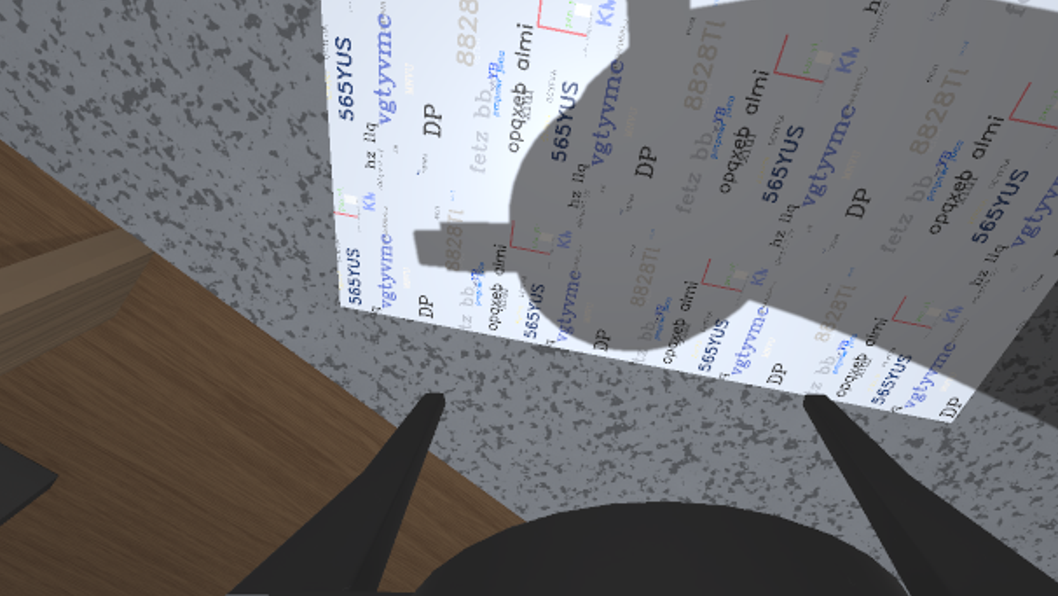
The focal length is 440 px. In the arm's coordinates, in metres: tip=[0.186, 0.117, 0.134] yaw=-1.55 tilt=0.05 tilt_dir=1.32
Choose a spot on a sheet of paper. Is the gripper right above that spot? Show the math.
Sheet of paper: at (748, 72)
Where the gripper would land: (617, 290)
Gap right in the image ≈ 0.043 m
Gap up in the image ≈ 0.087 m
Image right, in the arm's axes = (cos(yaw), sin(yaw)) = (cos(-1.55), sin(-1.55)) = (0.021, -1.000)
Image up, in the arm's axes = (-sin(yaw), cos(yaw)) = (1.000, 0.021)
Move = gap right * image right + gap up * image up = 0.043 * (0.021, -1.000) + 0.087 * (1.000, 0.021) = (0.088, -0.041) m
Target = tip + move = (0.186, 0.117) + (0.088, -0.041) = (0.274, 0.076) m
Distance to move = sqrt(0.088^2 + (-0.041)^2) = 0.097 m
Lined up (within 0.02 m)? 0.097 >= 0.02, so no
